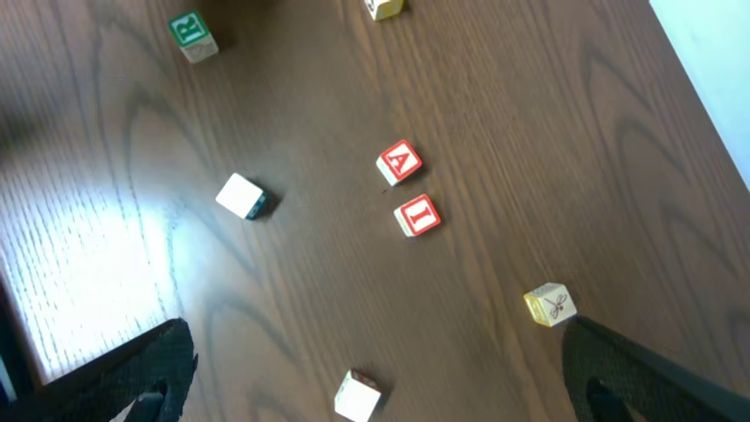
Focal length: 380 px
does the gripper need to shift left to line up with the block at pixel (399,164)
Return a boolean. False
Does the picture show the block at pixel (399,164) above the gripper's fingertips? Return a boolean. True
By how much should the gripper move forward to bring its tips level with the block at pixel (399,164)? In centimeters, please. 26.7
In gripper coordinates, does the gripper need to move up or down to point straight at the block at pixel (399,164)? down
